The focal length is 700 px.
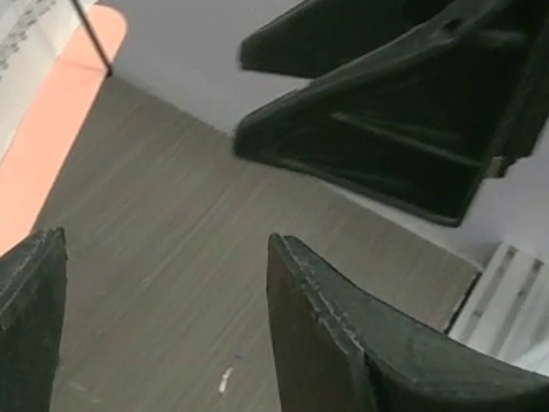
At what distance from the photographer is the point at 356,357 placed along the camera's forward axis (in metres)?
0.08

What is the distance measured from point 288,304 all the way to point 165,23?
839 mm

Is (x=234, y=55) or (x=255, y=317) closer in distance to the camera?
(x=255, y=317)

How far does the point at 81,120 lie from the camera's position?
0.30m

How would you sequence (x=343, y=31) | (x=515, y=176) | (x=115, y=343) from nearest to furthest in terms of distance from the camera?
1. (x=343, y=31)
2. (x=115, y=343)
3. (x=515, y=176)

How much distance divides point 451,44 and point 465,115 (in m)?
0.03

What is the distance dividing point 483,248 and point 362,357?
81.1 cm

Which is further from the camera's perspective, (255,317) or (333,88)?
(255,317)

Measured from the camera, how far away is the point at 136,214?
83.8 centimetres

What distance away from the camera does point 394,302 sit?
2.618 ft

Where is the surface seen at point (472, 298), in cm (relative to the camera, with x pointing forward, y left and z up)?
(81.1, -21.3, -10.0)

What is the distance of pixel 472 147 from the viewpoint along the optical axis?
0.23 meters

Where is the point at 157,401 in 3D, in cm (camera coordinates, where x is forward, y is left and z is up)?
(69.7, 11.8, -19.4)

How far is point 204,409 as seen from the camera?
69.8cm

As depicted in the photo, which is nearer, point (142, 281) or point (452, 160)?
point (452, 160)

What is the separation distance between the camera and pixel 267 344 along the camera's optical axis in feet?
2.46

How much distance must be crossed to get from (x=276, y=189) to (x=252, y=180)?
0.109 feet

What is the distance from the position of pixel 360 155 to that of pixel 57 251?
0.13m

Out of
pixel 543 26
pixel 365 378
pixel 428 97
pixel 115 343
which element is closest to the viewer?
pixel 365 378

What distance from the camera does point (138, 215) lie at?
0.84 metres

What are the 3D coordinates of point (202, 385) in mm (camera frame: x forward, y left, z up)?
(714, 75, -181)

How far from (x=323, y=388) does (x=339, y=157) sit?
15.1cm

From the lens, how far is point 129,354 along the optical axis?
724mm
